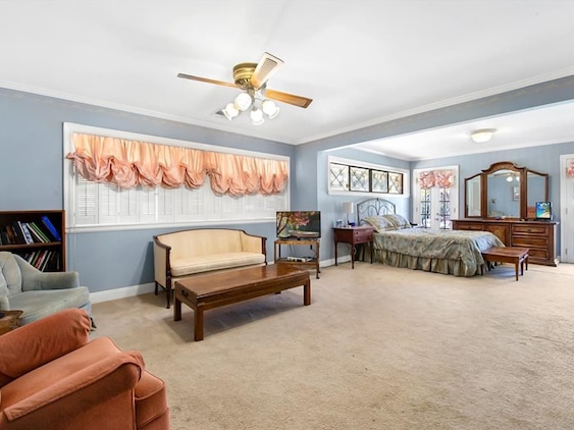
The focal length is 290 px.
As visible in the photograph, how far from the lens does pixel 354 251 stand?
18.7 ft

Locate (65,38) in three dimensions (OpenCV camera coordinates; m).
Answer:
(-1.80, -1.45, 2.44)

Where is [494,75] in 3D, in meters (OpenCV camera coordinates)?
(2.18, -1.46, 2.99)

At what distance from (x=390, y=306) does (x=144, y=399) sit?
2.95 metres

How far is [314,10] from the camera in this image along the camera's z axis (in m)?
2.04

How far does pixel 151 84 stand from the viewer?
130 inches

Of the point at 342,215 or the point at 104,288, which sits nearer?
the point at 104,288

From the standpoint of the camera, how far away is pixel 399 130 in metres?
4.29

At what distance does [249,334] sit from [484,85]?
3695 mm

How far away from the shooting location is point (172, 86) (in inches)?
132

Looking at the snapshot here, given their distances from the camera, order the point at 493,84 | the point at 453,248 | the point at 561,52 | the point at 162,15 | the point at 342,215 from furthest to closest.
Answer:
the point at 342,215, the point at 453,248, the point at 493,84, the point at 561,52, the point at 162,15

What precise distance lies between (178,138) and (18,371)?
3616 mm

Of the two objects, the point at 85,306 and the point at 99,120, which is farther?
the point at 99,120

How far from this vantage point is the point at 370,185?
7.03 meters

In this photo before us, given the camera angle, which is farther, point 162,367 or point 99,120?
point 99,120

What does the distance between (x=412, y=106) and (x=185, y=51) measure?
2934mm

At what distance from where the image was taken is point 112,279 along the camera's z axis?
3.95m

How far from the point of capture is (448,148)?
22.1ft

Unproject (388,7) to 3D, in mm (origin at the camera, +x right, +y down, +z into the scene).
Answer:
(709, -1436, 1996)

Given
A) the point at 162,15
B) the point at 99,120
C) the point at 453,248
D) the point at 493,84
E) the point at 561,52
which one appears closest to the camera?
the point at 162,15

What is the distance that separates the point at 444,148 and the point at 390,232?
101 inches

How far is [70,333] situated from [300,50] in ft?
8.65

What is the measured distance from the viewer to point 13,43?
8.31 feet
